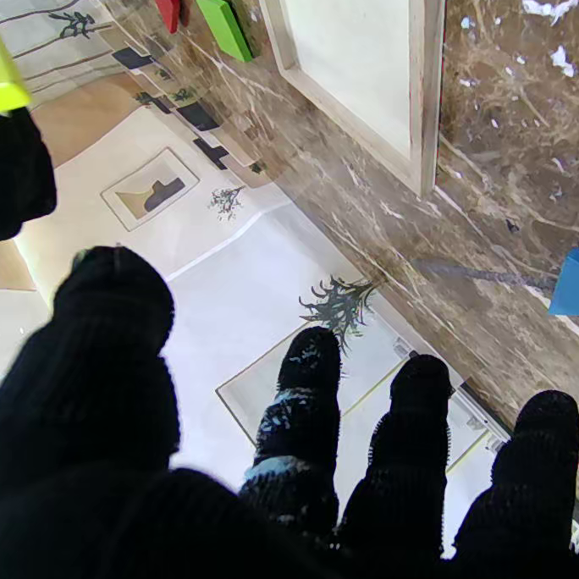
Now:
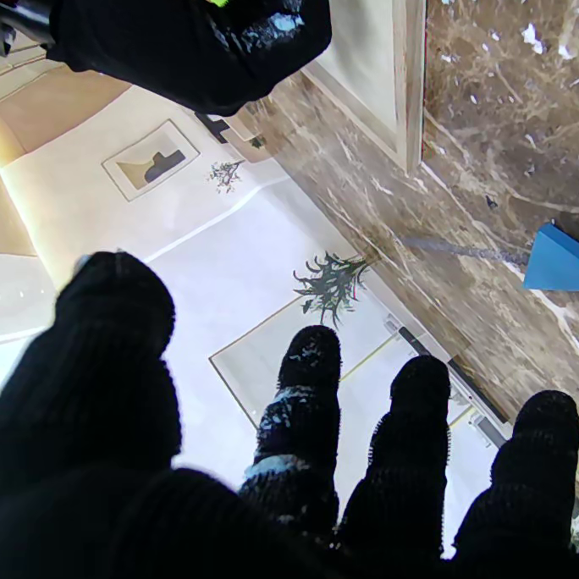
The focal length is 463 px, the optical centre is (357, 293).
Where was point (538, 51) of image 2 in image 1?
[569, 74]
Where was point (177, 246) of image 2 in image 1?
[179, 276]
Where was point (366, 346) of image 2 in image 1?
[376, 372]
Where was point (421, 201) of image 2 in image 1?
[433, 225]
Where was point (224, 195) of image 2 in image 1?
[226, 221]
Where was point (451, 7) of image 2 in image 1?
[472, 31]
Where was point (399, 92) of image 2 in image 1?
[413, 118]
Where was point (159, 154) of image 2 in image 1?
[158, 182]
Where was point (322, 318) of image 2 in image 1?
hidden
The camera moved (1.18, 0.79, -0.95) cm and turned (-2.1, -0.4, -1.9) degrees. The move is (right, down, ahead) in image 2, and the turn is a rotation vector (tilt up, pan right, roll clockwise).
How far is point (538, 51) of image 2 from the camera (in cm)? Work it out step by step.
Same point in image 1: (569, 74)
Lens distortion: small
With the camera's turn undone = (569, 74) rotated by (2.1, 0.4, 1.9) degrees = (584, 60)
Disparity in x = 584 - 538 = 46 px
Pixels from centre = 584 - 357 = 227 px
Depth = (focal length * move right - pixels from centre * move ahead) / disparity = (463 * 1.18 - 227 * (-0.95)) / 46 = (546.34 - (-215.65)) / 46 = 761.99 / 46 = 16.6 cm
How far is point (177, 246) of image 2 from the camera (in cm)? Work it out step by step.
Same point in image 1: (179, 276)
Lens distortion: small
With the camera's turn undone = (179, 276) rotated by (2.1, 0.4, 1.9) degrees = (183, 253)
Disparity in y = 253 - 246 = 7 px, too small to triangulate
Depth ~ 57.8 cm
